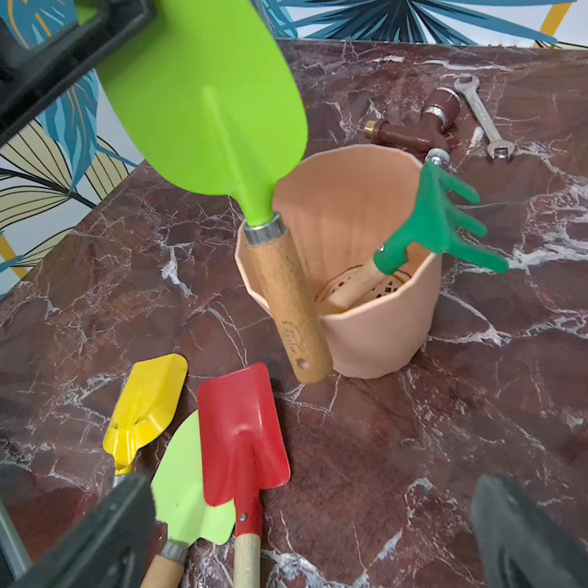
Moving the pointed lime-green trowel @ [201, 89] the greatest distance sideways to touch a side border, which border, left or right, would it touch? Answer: right
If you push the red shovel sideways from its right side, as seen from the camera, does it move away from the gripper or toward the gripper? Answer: away from the gripper
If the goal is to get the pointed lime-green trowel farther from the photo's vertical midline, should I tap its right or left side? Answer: right
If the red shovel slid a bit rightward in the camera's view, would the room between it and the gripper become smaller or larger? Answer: smaller
